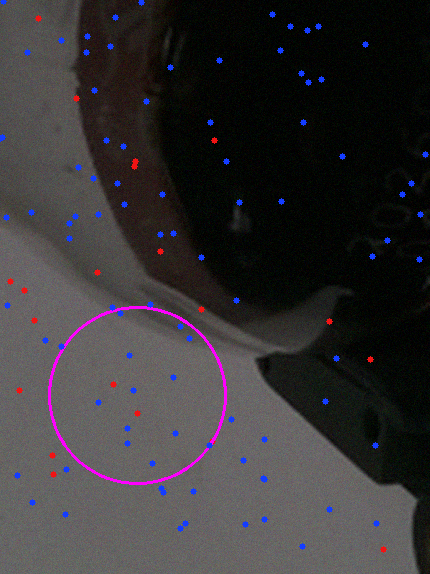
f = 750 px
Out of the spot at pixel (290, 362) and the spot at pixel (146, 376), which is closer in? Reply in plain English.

The spot at pixel (290, 362), it seems.

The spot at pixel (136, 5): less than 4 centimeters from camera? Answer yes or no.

No.

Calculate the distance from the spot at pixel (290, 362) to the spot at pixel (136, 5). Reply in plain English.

5.2 centimeters or so.

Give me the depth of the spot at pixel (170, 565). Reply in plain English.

28.4 centimeters or so.

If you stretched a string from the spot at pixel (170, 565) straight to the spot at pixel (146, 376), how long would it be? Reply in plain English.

About 6.3 centimeters.

